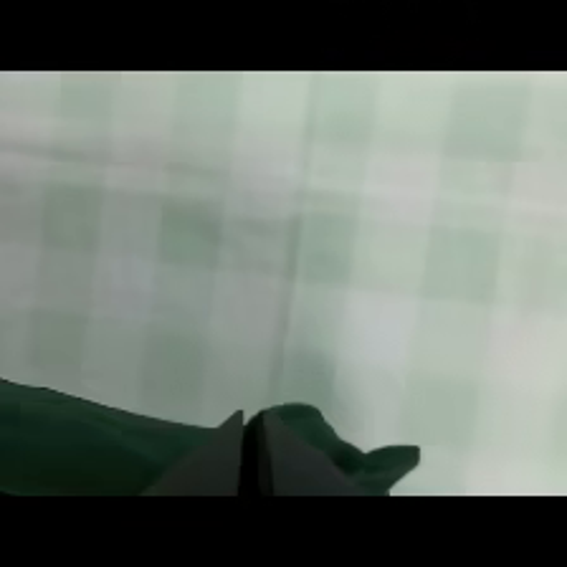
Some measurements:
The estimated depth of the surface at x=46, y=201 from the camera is 15.1 inches.
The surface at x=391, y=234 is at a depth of 13.3 inches.
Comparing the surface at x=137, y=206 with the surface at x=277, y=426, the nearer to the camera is the surface at x=277, y=426.
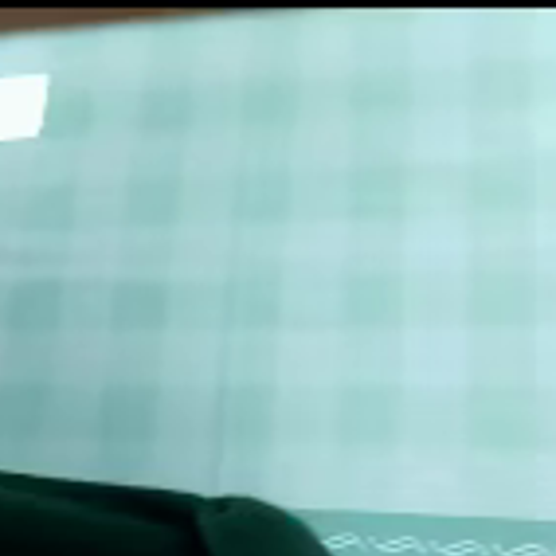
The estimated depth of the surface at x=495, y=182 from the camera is 23.4 inches.
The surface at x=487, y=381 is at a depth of 21.5 inches.
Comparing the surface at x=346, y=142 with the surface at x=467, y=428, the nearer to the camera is the surface at x=467, y=428.
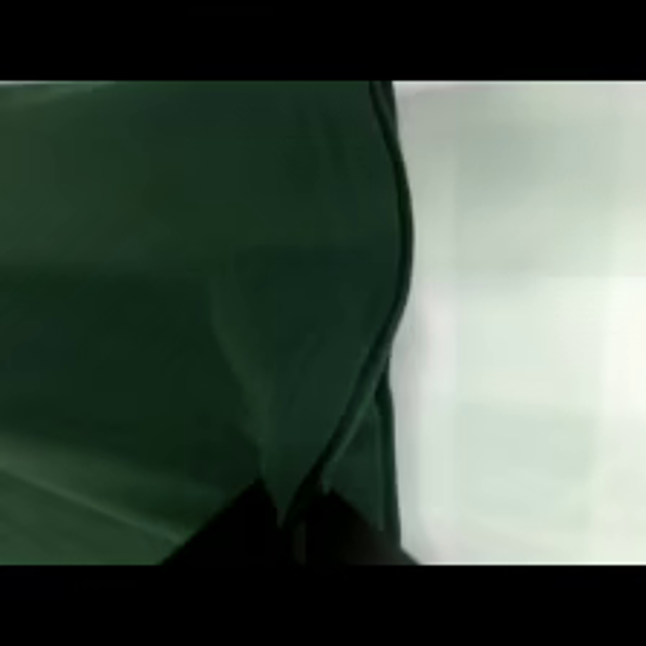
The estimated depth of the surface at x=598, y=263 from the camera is 7.1 inches.
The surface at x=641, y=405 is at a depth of 7.5 inches.
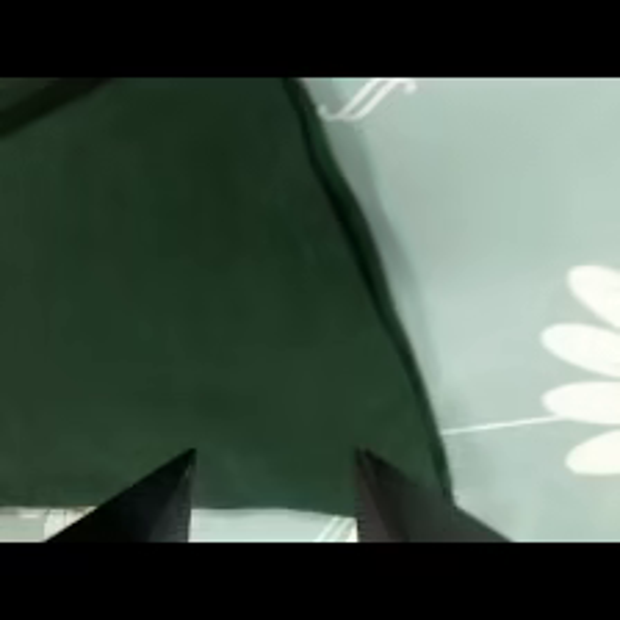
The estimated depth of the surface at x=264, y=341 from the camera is 10.1 inches.
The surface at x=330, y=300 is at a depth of 9.4 inches.
